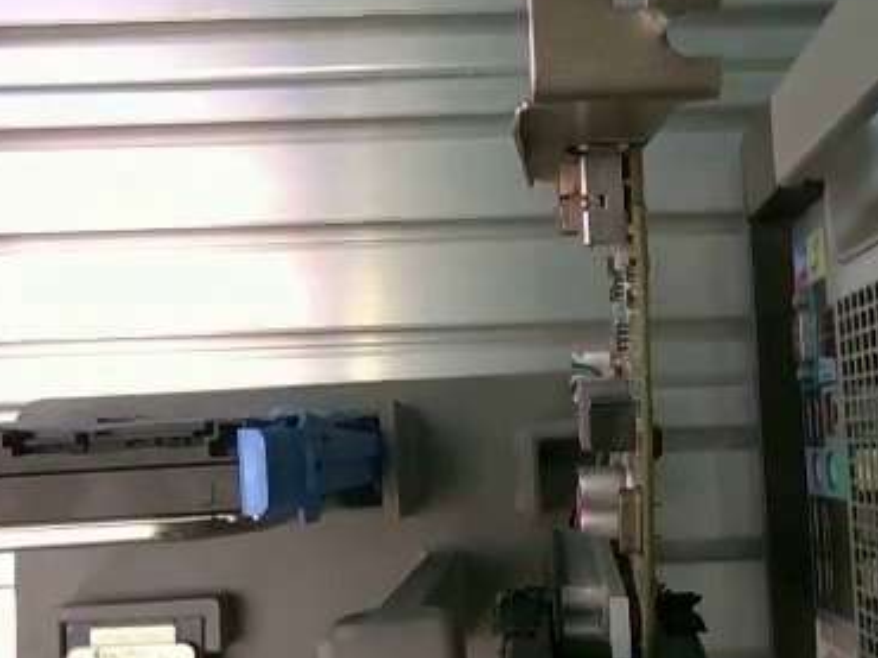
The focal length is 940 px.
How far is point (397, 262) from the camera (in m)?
0.343
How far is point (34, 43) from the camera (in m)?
0.350
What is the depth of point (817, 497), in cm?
31.0
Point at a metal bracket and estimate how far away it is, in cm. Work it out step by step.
Position in the image: (608, 74)
Endpoints: (532, 74), (720, 74)
Span in pixels = 720 − 532 = 188 px
Real span ≈ 2.6 cm
Distance from the camera = focal length × real span ÷ span in pixels = 940 × 2.6 ÷ 188 = 13.0 cm
